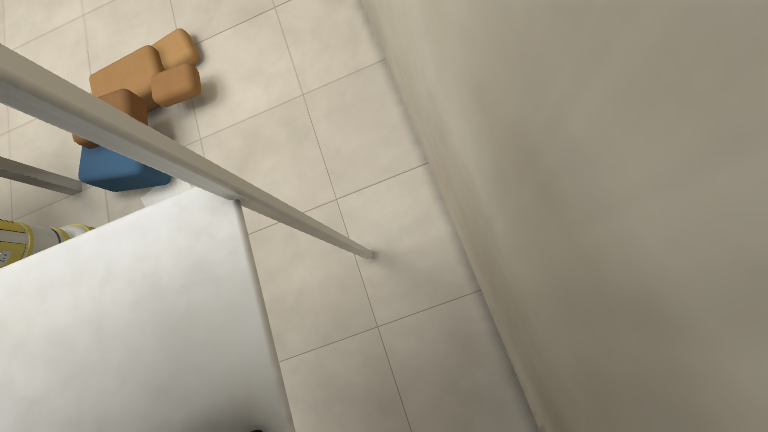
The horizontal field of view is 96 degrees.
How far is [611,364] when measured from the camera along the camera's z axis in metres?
0.291

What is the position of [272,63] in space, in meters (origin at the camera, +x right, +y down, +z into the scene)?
(-0.497, -0.680, 1.557)

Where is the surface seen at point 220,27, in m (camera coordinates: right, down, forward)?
(-0.777, -0.896, 1.660)

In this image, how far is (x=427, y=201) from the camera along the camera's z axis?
1.290 meters

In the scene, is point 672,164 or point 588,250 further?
point 588,250

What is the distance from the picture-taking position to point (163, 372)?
44.6 cm

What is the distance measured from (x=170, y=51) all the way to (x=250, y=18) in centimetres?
38.9

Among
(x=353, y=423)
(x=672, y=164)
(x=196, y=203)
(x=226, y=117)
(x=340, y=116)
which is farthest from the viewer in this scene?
(x=226, y=117)

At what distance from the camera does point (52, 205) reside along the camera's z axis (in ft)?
5.285

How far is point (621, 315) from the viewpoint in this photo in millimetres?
239

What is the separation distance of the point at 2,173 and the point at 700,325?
199.1cm

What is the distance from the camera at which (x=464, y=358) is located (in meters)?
1.151

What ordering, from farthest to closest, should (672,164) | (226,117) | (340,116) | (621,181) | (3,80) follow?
(226,117) > (340,116) > (3,80) > (621,181) > (672,164)

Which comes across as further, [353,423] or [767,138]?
[353,423]

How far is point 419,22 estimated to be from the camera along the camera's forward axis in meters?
0.521

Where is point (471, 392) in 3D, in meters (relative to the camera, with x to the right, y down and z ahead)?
(0.282, 0.569, 1.125)

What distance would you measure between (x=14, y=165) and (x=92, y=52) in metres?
0.769

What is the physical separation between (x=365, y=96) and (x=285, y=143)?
15.14 inches

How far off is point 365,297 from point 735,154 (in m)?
1.196

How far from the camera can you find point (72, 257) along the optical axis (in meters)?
0.511

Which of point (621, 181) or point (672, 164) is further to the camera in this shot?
point (621, 181)

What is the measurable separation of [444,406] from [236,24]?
6.021 feet

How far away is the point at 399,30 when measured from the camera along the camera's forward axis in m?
0.753
